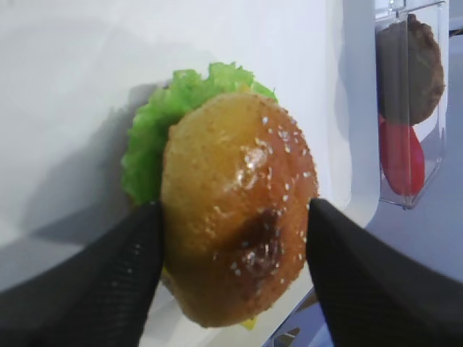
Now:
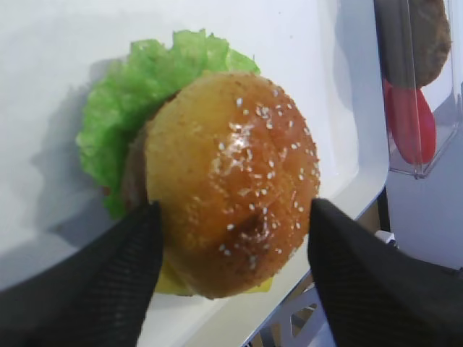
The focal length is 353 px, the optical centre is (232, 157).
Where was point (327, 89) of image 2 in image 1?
[328, 120]
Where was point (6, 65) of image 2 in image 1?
[57, 85]
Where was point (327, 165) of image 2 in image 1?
[324, 192]
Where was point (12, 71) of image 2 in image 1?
[62, 91]
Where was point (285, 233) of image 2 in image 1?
moved
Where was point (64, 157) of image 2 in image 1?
[99, 174]
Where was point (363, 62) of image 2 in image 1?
[362, 97]
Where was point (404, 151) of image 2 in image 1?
[394, 182]
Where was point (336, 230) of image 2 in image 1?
on the gripper
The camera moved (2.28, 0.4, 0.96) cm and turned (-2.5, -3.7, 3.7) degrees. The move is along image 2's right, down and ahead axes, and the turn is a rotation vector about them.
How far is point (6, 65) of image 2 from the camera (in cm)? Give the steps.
In image 1: (57, 85)
Lens distortion: small
With the camera's turn undone = (57, 85) rotated by (2.5, 3.7, -3.7) degrees = (78, 82)
Parallax in x = 78 - 6 = 72 px
Pixels from centre = 78 - 232 = -154 px
Depth = (focal length * move right - pixels from centre * move ahead) / parallax = (353 * 2.28 - (-154) * 0.96) / 72 = (804.84 - (-147.84)) / 72 = 952.68 / 72 = 13.2 cm
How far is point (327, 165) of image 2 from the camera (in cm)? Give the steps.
In image 1: (324, 192)
Lens distortion: small
With the camera's turn undone = (324, 192) rotated by (2.5, 3.7, -3.7) degrees = (350, 170)
Parallax in x = 350 - 327 = 23 px
Pixels from centre = 350 - 232 = 118 px
Depth = (focal length * move right - pixels from centre * move ahead) / parallax = (353 * 2.28 - 118 * 0.96) / 23 = (804.84 - 113.28) / 23 = 691.56 / 23 = 30.1 cm
